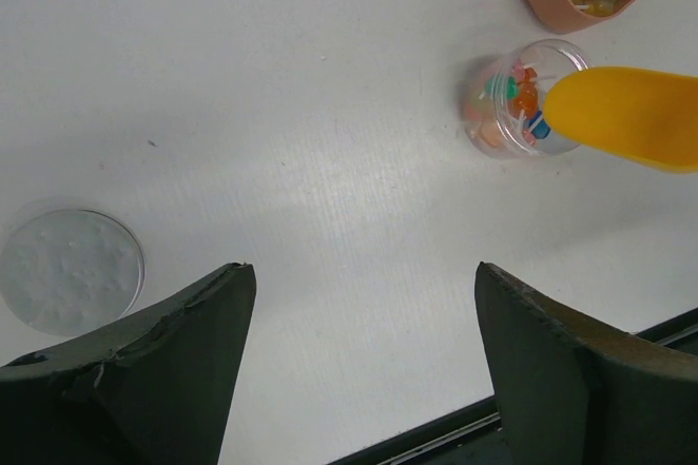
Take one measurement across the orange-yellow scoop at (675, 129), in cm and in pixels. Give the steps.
Actual size ~ 5.9 cm
Opposite edges: (670, 171), (683, 76)
Apparent size = sqrt((683 - 670)**2 + (171 - 76)**2) = 96 px
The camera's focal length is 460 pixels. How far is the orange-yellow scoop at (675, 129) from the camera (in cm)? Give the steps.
Depth = focal length * actual size / apparent size = 460 * 5.9 / 96 = 28.3 cm
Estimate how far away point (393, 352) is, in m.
0.37
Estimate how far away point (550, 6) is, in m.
0.36
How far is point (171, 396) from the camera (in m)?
0.09
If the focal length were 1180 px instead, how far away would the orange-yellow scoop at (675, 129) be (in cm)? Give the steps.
Depth = focal length * actual size / apparent size = 1180 * 5.9 / 96 = 72.5 cm
